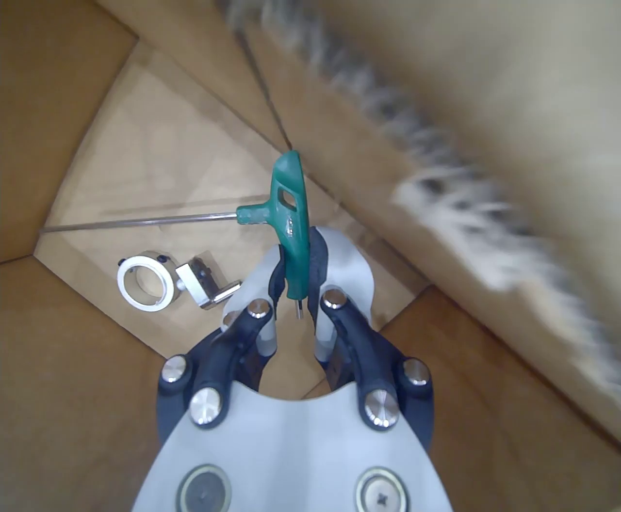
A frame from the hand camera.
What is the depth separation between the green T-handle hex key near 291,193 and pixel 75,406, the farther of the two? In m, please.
0.026
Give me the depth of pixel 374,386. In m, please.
0.061
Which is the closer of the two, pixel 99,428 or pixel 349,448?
pixel 349,448
